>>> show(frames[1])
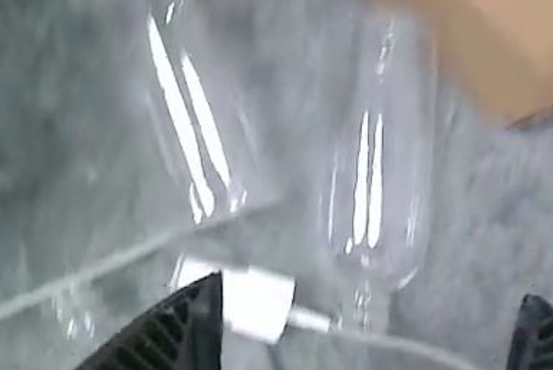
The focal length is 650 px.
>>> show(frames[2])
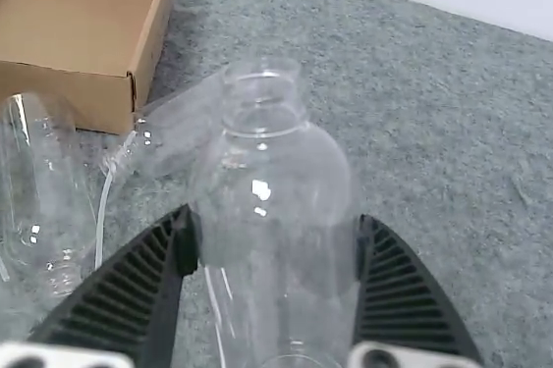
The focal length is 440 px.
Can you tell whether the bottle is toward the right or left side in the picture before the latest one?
Right.

